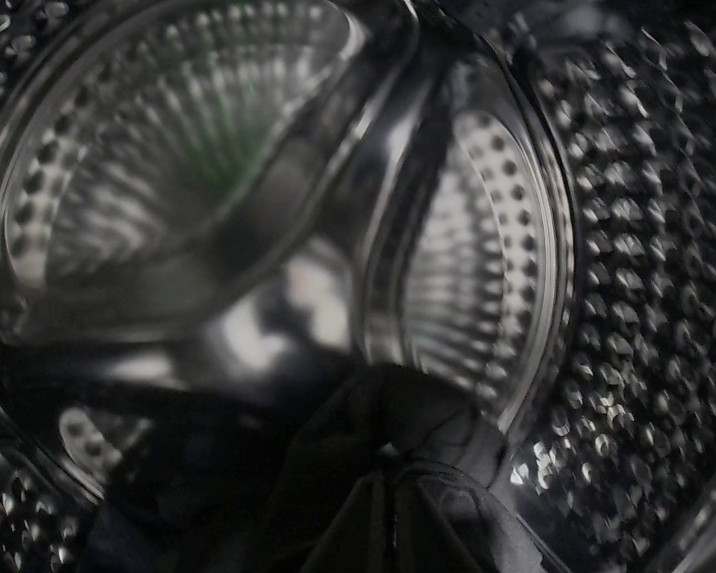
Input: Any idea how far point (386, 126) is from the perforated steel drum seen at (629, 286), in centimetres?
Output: 21.1 cm
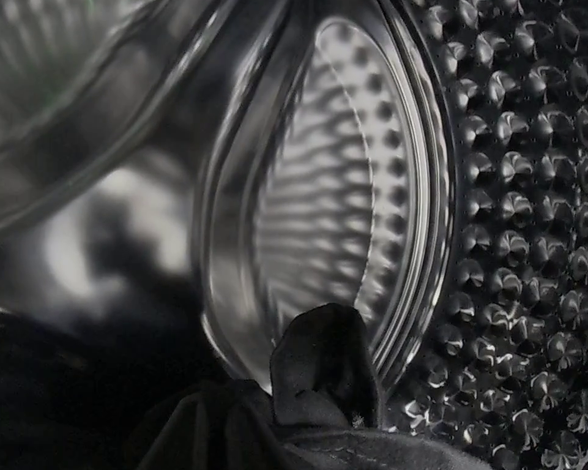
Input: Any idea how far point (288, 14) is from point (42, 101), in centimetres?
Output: 14.4 cm
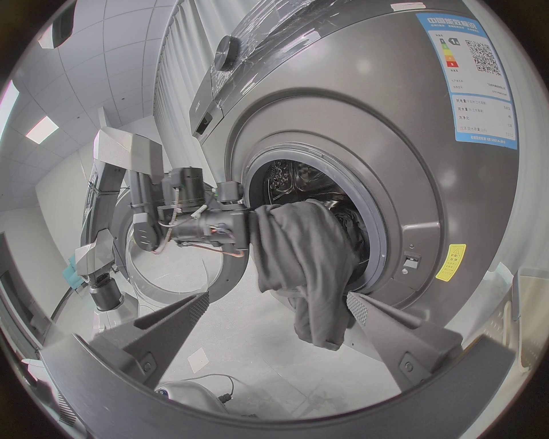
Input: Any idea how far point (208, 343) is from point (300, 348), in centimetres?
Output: 43.0 cm
